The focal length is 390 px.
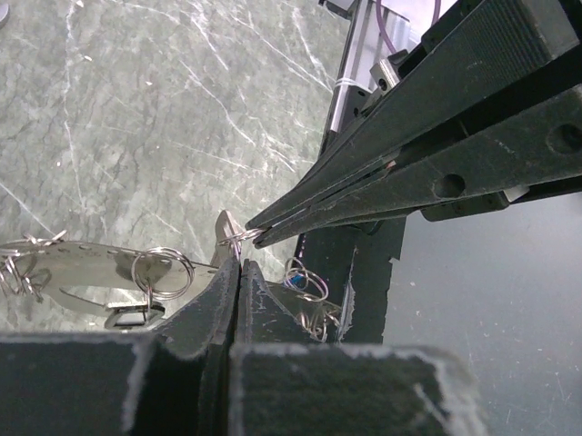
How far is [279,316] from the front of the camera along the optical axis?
0.09 m

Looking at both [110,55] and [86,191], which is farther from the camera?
[110,55]

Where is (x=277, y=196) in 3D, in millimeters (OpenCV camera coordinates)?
(-16, -24, 439)

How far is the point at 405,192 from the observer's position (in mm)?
134

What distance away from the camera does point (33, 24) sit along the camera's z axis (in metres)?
0.39

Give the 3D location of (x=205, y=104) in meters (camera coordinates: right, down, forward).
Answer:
(-0.097, -0.129, 0.442)

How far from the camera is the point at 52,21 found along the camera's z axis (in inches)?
15.73

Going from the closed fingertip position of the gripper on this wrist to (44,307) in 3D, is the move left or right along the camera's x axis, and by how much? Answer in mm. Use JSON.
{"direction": "left", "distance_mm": 189}

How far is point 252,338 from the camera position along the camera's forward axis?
3.03 inches

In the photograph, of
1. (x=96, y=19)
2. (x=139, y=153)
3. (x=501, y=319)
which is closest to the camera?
(x=139, y=153)

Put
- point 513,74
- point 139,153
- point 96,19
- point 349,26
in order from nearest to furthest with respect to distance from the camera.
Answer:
point 513,74 → point 139,153 → point 96,19 → point 349,26

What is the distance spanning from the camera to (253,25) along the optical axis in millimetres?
513

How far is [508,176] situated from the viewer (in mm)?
117

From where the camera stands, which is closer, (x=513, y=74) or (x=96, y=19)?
(x=513, y=74)

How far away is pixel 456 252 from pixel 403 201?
419 millimetres

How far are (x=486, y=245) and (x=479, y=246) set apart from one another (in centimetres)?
1.2

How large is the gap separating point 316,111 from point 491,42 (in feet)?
1.35

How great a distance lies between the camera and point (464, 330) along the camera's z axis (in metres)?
0.48

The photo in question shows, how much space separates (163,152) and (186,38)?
6.29 inches

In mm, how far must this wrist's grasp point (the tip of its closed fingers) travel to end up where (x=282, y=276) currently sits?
263

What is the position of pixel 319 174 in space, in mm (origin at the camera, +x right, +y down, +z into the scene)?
(10, -16, 146)

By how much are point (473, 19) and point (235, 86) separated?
1.291ft

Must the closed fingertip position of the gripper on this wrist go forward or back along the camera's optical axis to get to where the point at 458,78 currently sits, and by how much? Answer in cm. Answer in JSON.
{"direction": "back", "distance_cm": 3.4}

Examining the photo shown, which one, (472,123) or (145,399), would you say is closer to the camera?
(145,399)

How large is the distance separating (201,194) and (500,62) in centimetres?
33.2

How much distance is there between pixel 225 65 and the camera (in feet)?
1.55

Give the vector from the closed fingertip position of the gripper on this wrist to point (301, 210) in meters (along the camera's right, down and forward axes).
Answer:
(0.022, -0.021, 0.004)
